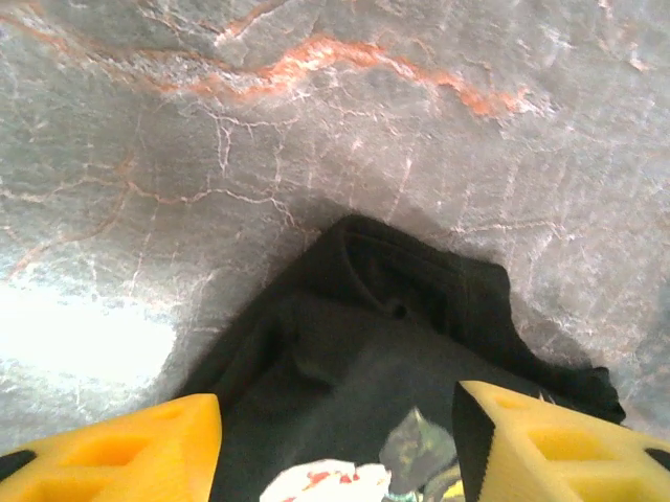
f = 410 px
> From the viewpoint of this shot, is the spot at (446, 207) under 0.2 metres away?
Yes.
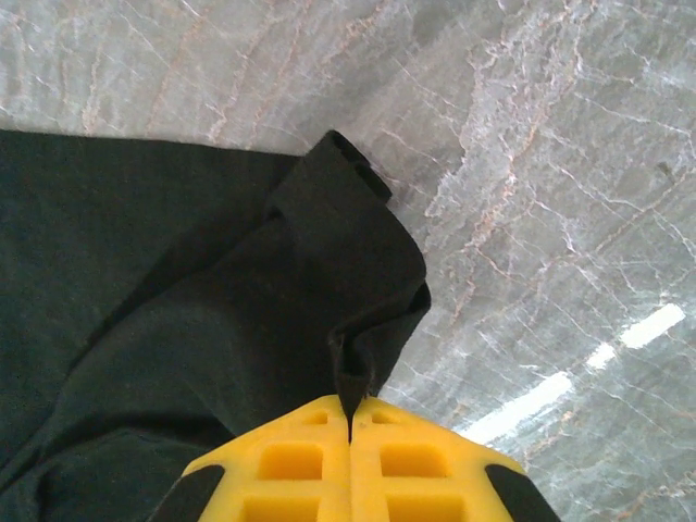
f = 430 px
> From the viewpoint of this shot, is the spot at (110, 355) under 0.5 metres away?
Yes.
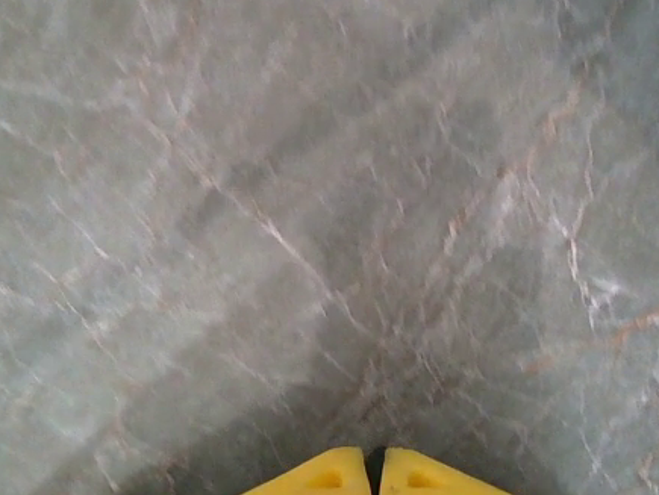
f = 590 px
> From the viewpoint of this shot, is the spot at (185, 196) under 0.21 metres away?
Yes.
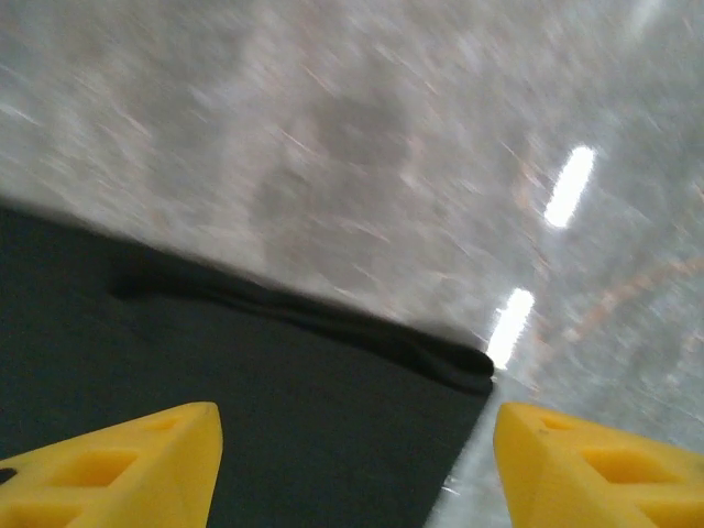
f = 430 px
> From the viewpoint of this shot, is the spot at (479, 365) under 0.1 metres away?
No.
